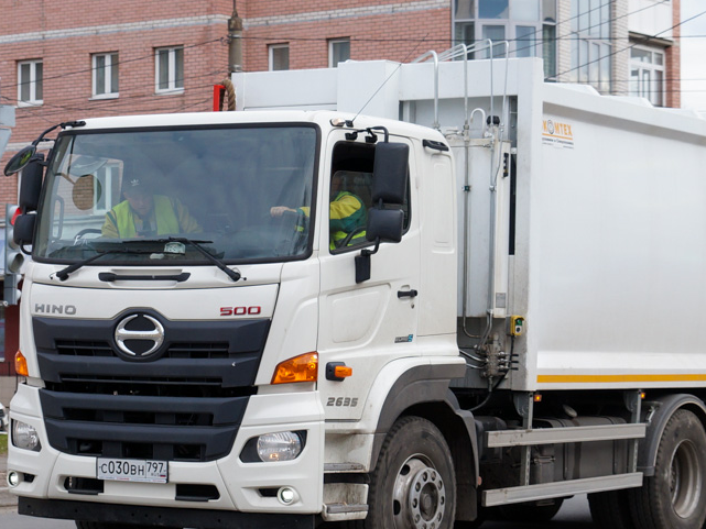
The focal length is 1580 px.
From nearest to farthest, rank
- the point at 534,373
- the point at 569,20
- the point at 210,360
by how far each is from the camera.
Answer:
1. the point at 210,360
2. the point at 534,373
3. the point at 569,20

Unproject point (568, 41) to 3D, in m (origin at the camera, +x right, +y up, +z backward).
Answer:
(5.48, 5.67, -39.89)

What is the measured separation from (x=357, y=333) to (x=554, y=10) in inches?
1244

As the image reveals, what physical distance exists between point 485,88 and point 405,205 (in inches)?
56.0

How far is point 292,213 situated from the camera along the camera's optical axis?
8.75 meters

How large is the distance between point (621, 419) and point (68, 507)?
4235mm

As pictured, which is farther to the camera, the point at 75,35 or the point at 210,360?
the point at 75,35

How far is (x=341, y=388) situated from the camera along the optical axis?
877cm

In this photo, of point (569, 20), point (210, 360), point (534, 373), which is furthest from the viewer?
point (569, 20)

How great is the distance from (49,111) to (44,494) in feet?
119

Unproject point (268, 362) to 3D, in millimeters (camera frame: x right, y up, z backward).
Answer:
(-458, -529, -8565)

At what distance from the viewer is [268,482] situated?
8548 mm

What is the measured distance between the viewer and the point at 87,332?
350 inches

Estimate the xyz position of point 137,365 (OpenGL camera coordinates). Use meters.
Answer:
(-1.19, -0.56, -8.76)

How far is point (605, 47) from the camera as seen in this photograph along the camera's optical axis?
136 feet

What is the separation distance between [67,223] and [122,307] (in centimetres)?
78

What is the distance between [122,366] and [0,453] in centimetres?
1270

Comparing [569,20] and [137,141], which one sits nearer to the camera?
[137,141]

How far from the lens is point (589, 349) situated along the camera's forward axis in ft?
35.7

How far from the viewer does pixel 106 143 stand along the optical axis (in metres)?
9.40

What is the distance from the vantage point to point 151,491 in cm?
879

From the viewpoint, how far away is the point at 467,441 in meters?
9.78
